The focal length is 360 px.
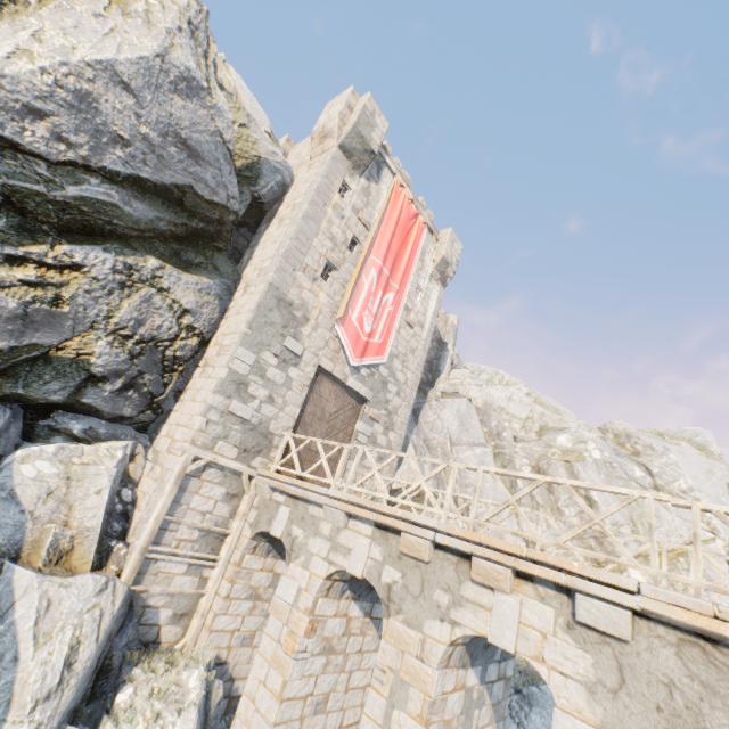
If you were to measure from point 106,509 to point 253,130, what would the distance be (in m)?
13.5

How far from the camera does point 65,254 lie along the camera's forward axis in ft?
25.9

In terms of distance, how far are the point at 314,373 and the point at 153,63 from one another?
9.38m

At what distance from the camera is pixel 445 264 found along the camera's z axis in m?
19.1

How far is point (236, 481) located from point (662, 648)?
373 inches

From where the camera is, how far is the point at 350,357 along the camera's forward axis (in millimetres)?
13766

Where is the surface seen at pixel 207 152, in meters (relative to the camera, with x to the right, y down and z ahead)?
(-4.69, -6.36, 10.91)

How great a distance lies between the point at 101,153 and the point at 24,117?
1.41 m

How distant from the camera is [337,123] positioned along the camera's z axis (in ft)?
45.8

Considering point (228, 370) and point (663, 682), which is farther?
point (228, 370)

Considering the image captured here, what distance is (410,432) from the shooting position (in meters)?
18.9

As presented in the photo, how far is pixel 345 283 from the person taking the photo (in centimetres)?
1401

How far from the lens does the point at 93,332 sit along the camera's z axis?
343 inches

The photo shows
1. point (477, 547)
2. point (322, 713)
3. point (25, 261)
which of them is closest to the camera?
point (477, 547)

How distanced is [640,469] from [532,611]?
861 inches

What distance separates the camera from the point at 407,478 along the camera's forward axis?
660 inches

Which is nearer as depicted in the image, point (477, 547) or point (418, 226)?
point (477, 547)

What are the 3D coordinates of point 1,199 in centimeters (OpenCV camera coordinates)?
(-704, -319, 707)

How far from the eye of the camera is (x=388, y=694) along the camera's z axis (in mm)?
6176

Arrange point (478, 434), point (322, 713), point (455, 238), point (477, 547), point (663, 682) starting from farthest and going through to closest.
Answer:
point (478, 434)
point (455, 238)
point (322, 713)
point (477, 547)
point (663, 682)

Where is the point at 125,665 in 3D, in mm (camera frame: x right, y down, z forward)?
(-5174, 6532, 7902)

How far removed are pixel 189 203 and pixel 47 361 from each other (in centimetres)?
581

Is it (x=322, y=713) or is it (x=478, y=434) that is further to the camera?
(x=478, y=434)
